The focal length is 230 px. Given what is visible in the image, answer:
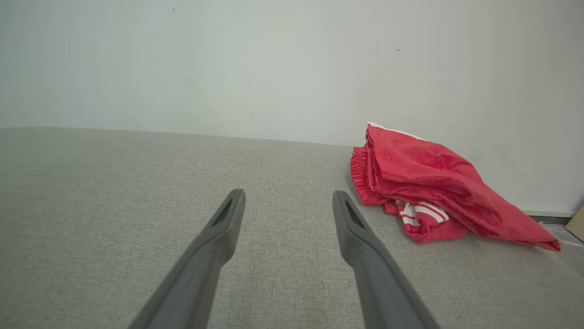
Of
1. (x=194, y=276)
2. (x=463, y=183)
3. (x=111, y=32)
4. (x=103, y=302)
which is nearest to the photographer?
(x=194, y=276)

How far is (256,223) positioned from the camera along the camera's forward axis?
9.31 inches

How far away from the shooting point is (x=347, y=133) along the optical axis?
65.8 cm

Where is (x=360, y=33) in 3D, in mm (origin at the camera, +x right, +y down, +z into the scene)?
(167, -313, 536)

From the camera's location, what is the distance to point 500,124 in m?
0.638

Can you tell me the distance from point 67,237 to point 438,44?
763mm

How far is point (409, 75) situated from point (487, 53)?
20.1 cm

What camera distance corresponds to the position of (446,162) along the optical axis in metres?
0.275

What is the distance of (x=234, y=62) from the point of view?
574mm

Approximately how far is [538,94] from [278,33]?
0.730 metres

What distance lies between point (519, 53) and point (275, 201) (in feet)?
2.435

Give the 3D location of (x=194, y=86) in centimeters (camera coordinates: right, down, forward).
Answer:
(-26.2, -20.8, 60.4)

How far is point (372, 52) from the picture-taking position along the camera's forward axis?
1.825 feet

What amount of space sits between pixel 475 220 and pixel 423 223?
0.050m

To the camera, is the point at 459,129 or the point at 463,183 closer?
the point at 463,183

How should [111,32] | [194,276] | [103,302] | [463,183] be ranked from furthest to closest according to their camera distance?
[111,32] > [463,183] > [103,302] > [194,276]

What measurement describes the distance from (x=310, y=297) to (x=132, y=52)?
70.1 centimetres

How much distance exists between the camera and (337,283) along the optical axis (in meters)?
0.194

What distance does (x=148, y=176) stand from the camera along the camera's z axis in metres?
0.292

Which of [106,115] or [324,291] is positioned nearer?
[324,291]

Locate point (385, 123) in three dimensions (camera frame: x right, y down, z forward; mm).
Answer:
(267, -114, 638)

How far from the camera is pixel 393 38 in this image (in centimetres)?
54.0
